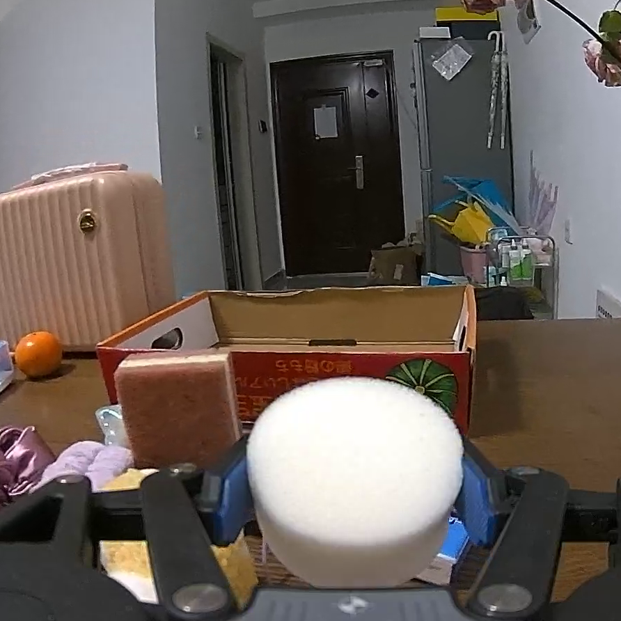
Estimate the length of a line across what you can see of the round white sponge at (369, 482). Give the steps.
True span ~ 5.0 cm
Endpoints: (248, 482), (462, 482)
Span in the image = 462 - 248 = 214 px
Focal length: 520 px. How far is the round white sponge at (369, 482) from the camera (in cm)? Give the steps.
Distance = focal length * true span / span in the image = 520 * 5.0 / 214 = 12.1 cm
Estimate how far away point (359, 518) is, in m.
0.106
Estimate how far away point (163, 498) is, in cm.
8.6
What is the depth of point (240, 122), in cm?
395.9
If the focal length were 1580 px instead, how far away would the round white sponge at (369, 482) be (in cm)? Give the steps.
Distance = focal length * true span / span in the image = 1580 * 5.0 / 214 = 36.9 cm
